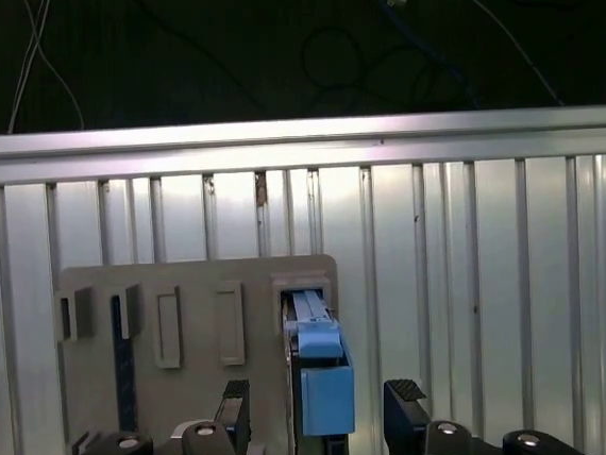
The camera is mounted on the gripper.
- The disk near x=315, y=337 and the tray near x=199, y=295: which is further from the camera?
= tray
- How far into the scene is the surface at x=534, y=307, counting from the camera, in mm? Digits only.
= 330
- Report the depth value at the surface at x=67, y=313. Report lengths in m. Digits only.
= 0.290
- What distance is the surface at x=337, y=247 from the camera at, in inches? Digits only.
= 12.8
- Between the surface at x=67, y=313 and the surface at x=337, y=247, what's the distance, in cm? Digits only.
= 20.0
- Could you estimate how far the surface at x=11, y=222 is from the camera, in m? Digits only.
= 0.312
